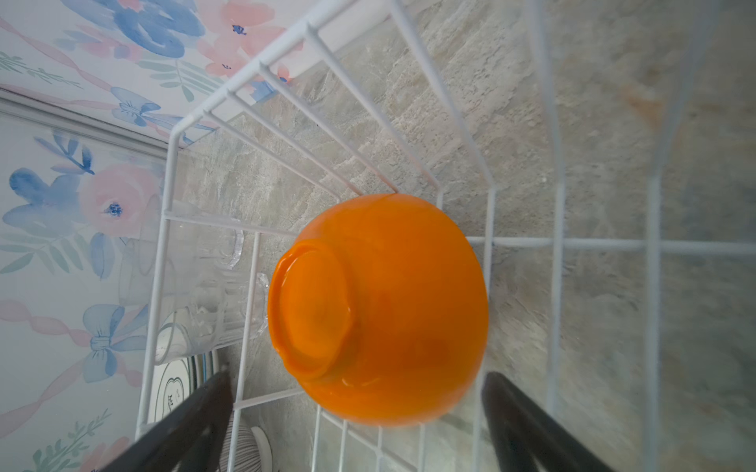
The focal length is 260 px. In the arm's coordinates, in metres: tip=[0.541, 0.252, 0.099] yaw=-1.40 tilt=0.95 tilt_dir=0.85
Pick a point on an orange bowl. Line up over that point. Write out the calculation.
Orange bowl: at (379, 300)
Spot straight below the gripper: (357, 386)
Gap right in the image ≈ 0.010 m
Gap up in the image ≈ 0.028 m
Image right, in the arm's axes = (cos(yaw), sin(yaw)) = (cos(-1.40), sin(-1.40)) = (0.170, -0.985)
Image up, in the arm's axes = (-sin(yaw), cos(yaw)) = (0.985, 0.170)
Move = gap right × image right + gap up × image up = 0.010 × (0.170, -0.985) + 0.028 × (0.985, 0.170) = (0.029, -0.005) m
New position = tip + move = (0.541, 0.252) + (0.029, -0.005) = (0.570, 0.247) m
Length of the move = √(0.029² + (-0.005)²) = 0.029 m
Lined up before moving (within 0.02 m)? 0.029 ≥ 0.02, so no
